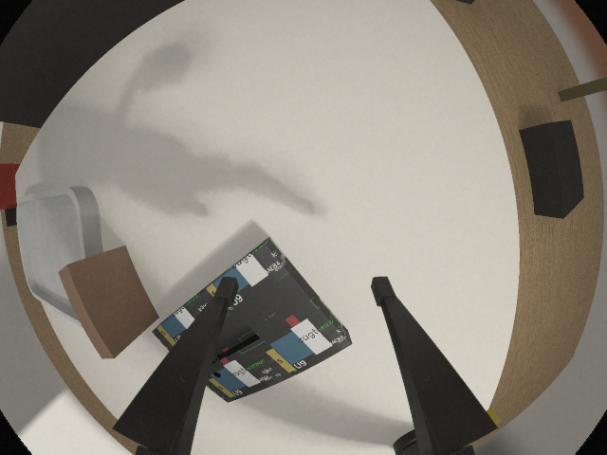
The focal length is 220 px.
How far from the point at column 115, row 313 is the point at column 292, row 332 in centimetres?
15.1
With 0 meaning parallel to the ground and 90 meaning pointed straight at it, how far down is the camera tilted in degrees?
82
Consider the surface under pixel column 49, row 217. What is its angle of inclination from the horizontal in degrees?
0
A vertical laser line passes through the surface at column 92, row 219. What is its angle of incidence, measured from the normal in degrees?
90
